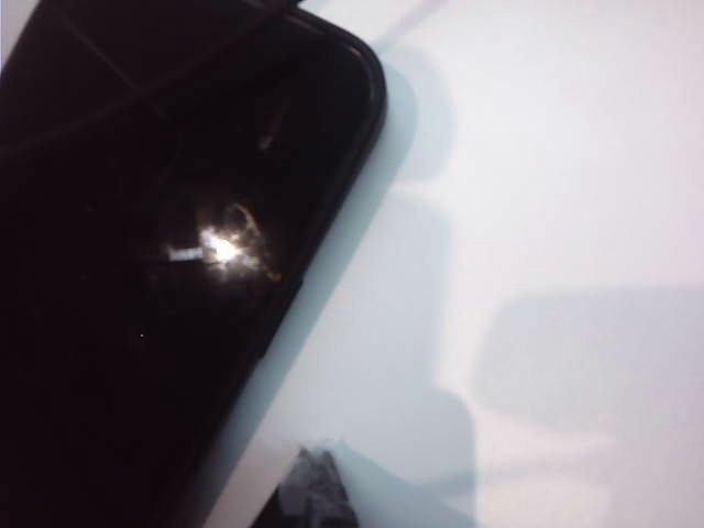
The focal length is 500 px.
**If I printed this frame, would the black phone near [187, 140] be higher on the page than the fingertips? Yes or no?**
Yes.

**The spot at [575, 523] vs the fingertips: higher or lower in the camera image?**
The spot at [575, 523] is lower in the camera image.

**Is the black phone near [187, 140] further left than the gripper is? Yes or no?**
Yes.

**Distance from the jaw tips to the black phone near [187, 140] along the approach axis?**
4.4 centimetres in the pointing direction.

